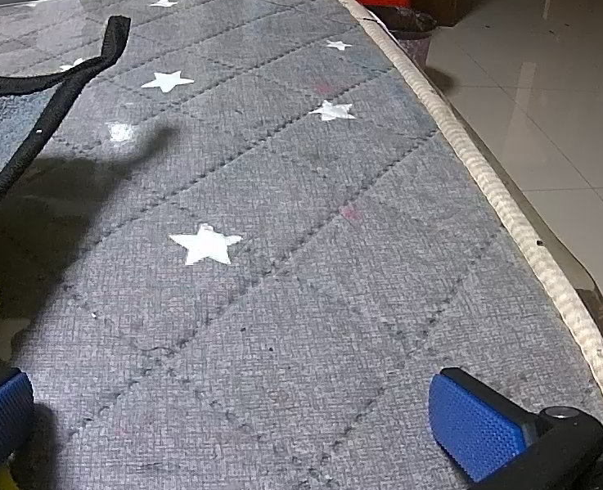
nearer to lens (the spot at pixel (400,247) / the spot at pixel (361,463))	the spot at pixel (361,463)
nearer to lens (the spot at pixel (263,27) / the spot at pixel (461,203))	the spot at pixel (461,203)
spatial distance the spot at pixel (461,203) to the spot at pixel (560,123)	169.1 cm
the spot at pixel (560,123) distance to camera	170.4 cm
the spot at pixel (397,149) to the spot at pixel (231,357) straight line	12.4 cm
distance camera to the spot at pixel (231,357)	15.9 cm
